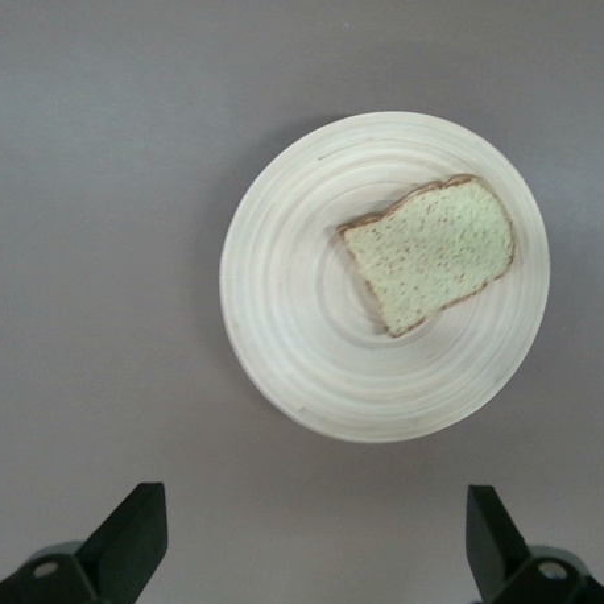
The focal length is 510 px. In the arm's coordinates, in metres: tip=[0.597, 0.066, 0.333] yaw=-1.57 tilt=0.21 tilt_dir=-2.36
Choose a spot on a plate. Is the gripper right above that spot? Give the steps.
Plate: pixel (280, 292)
Going straight down, the gripper lands at: (286, 311)
Error right in the picture ≈ -0.004 m
Error up in the picture ≈ 0.019 m
Picture right, in the arm's axes = (cos(yaw), sin(yaw)) = (cos(-1.57), sin(-1.57)) = (0.001, -1.000)
Picture up, in the arm's axes = (-sin(yaw), cos(yaw)) = (1.000, 0.001)
Move = error right × picture right + error up × picture up = -0.004 × (0.001, -1.000) + 0.019 × (1.000, 0.001) = (0.019, 0.004) m
New position = tip + move = (0.597, 0.066) + (0.019, 0.004) = (0.616, 0.070) m
Length of the move = √(0.019² + 0.004²) = 0.019 m
Lined up (within 0.02 m)? 0.019 < 0.02, so yes
